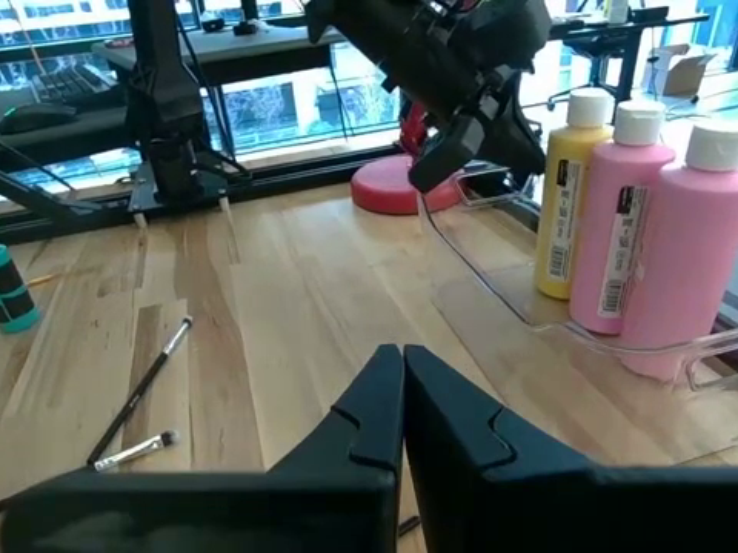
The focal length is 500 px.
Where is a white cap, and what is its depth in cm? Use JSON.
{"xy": [721, 135], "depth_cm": 25.5}
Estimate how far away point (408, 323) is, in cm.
41.2
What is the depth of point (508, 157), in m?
0.39
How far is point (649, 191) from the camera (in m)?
0.30
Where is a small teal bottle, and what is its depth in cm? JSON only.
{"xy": [3, 292], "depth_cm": 43.0}
